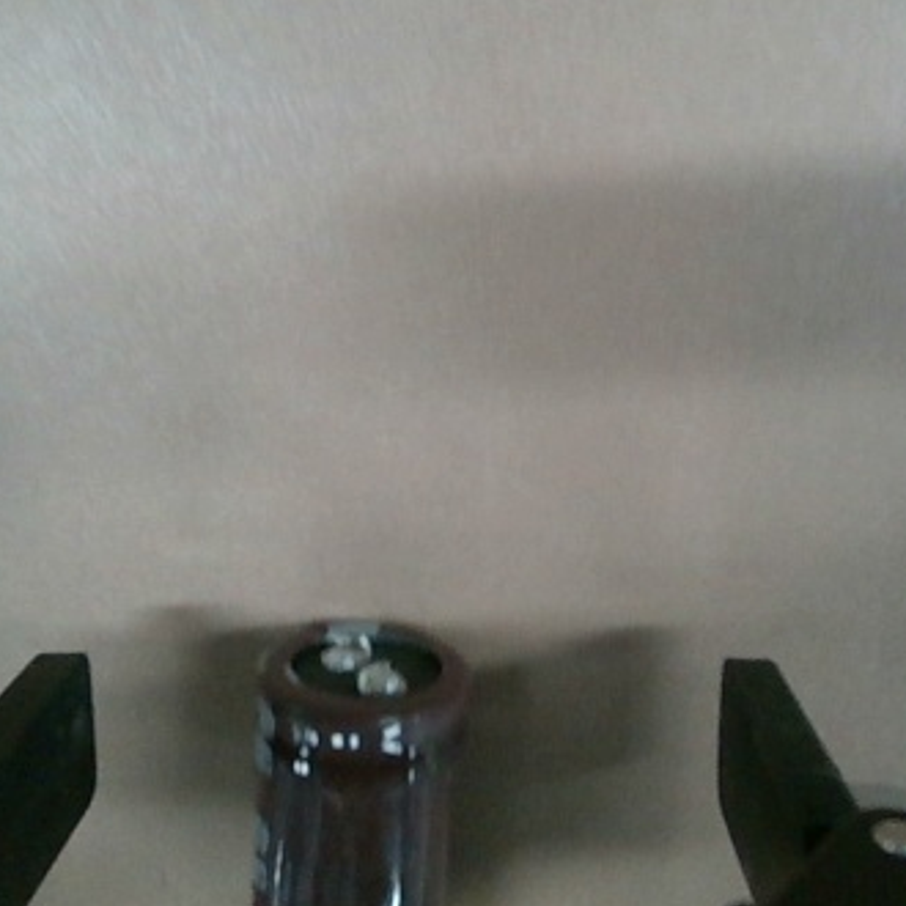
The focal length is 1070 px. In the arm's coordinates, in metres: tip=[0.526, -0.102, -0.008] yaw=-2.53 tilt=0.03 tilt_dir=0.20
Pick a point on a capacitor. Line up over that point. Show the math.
Capacitor: at (358, 698)
Going straight down, the gripper lands at: (406, 716)
Error right in the image ≈ -0.004 m
Error up in the image ≈ 0.011 m
Image right, in the arm's axes = (cos(yaw), sin(yaw)) = (cos(-2.53), sin(-2.53)) = (-0.819, -0.574)
Image up, in the arm's axes = (-sin(yaw), cos(yaw)) = (0.574, -0.819)
Move = error right × image right + error up × image up = -0.004 × (-0.819, -0.574) + 0.011 × (0.574, -0.819) = (0.010, -0.007) m
New position = tip + move = (0.526, -0.102) + (0.010, -0.007) = (0.536, -0.109) m
Length of the move = √(0.010² + (-0.007)²) = 0.012 m
Lined up already (within 0.02 m)? 0.012 < 0.02, so yes
